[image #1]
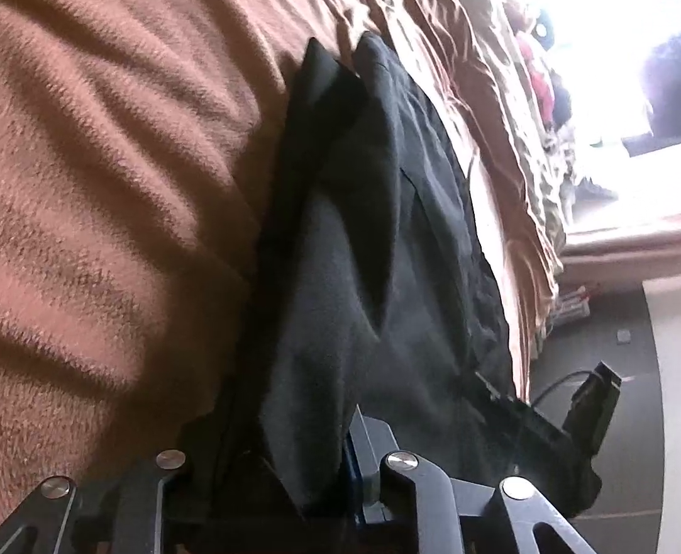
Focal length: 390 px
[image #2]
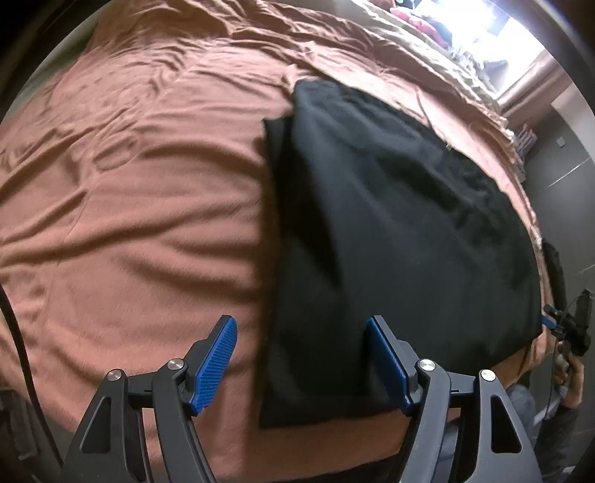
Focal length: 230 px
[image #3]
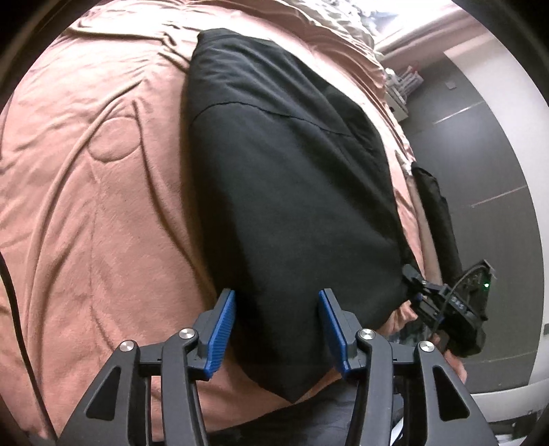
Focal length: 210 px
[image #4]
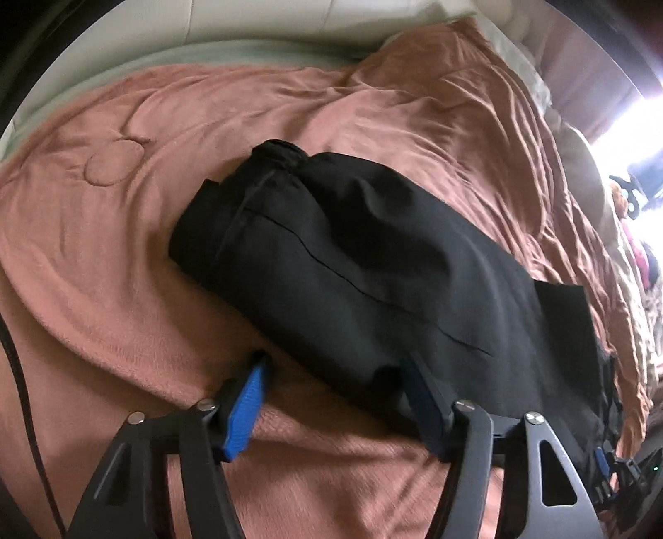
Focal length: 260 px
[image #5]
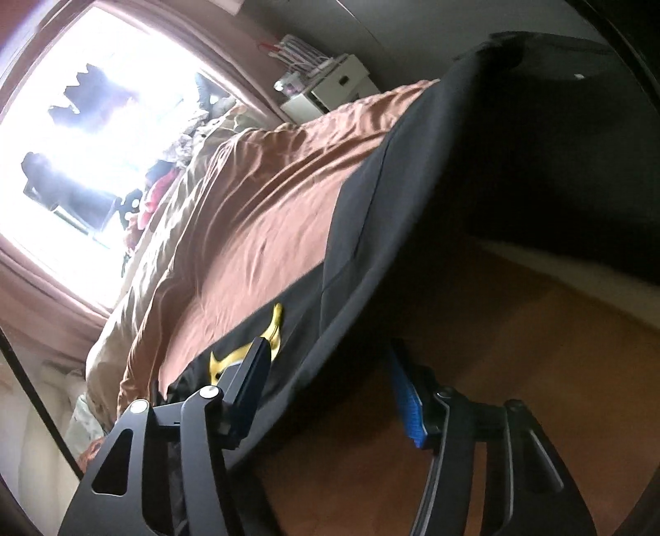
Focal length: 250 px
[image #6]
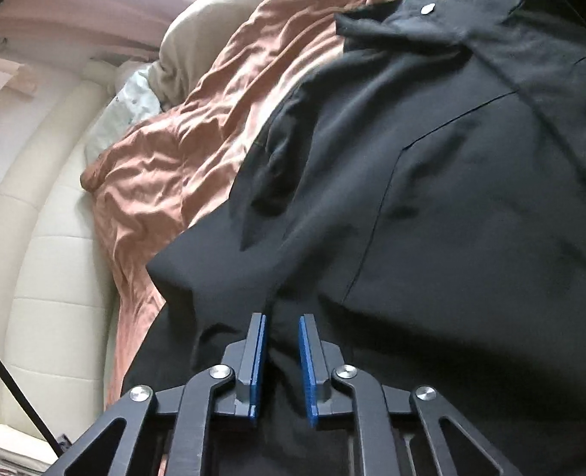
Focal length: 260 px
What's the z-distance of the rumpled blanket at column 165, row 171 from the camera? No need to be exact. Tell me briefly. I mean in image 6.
46 centimetres, roughly.
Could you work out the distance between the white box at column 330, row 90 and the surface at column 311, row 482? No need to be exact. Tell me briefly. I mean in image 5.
Close to 127 centimetres.
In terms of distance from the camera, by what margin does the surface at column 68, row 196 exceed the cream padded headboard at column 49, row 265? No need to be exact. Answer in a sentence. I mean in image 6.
My estimate is 11 centimetres.
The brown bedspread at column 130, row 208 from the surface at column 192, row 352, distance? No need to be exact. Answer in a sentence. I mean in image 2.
My estimate is 13 centimetres.
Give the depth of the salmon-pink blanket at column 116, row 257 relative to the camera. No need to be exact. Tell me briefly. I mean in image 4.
About 9 centimetres from the camera.
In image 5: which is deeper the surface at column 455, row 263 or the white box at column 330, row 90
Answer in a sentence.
The white box at column 330, row 90 is deeper.
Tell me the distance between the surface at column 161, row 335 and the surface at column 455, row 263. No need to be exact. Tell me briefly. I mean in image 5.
Looks like 72 centimetres.
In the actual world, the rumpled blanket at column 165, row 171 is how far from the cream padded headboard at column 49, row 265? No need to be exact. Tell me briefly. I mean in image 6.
54 centimetres or so.
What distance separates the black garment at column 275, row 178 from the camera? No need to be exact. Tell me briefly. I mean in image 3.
Approximately 14 centimetres.
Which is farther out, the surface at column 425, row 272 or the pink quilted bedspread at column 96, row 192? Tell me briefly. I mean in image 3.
Probably the surface at column 425, row 272.
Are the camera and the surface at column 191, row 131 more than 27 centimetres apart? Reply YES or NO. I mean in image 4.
NO
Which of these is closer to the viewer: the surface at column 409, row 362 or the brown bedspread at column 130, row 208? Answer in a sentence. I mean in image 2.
The surface at column 409, row 362 is closer.
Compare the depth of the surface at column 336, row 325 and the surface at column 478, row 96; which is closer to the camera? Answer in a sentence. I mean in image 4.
It's the surface at column 336, row 325.
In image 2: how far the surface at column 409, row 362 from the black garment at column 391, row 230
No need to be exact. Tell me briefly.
Roughly 11 centimetres in a straight line.
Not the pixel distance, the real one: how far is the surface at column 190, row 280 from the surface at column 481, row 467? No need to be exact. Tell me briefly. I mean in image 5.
Around 67 centimetres.
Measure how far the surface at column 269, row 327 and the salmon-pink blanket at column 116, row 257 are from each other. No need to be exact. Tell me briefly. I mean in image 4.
Looks like 9 centimetres.
